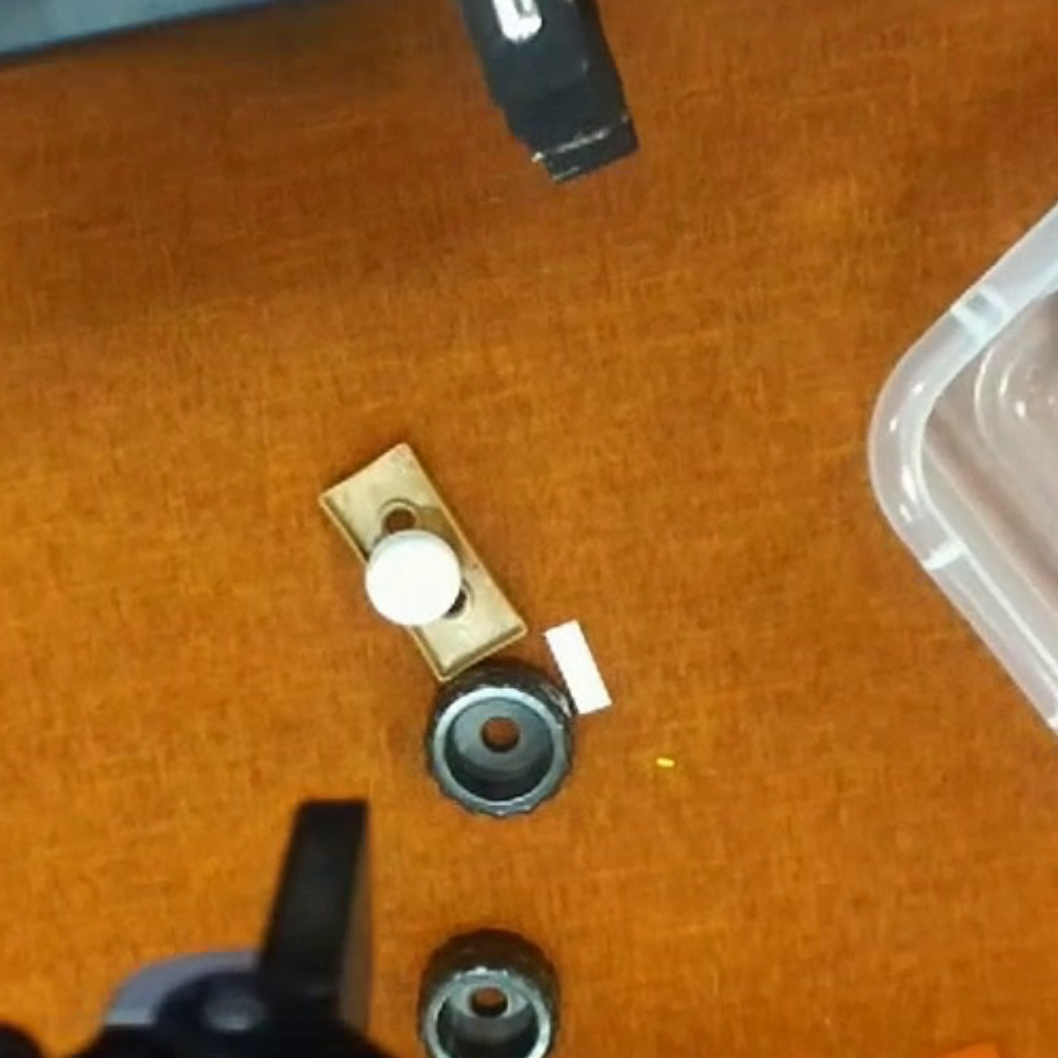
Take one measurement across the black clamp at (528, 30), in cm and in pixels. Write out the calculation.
Actual size ≈ 2.1 cm
Edge pixels: (475, 50), (593, 7)
Size in pixels = √((593 - 475)² + (50 - 7)²) = 126 px
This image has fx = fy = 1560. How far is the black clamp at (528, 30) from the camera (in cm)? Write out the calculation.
Depth = focal length · actual size / size in pixels = 1560 · 2.1 / 126 = 26.0 cm
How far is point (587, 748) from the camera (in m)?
0.644
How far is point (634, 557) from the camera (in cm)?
61.9
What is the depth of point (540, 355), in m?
0.598
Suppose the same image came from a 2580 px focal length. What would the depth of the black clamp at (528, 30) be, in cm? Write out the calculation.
Depth = focal length · actual size / size in pixels = 2580 · 2.1 / 126 = 43.0 cm
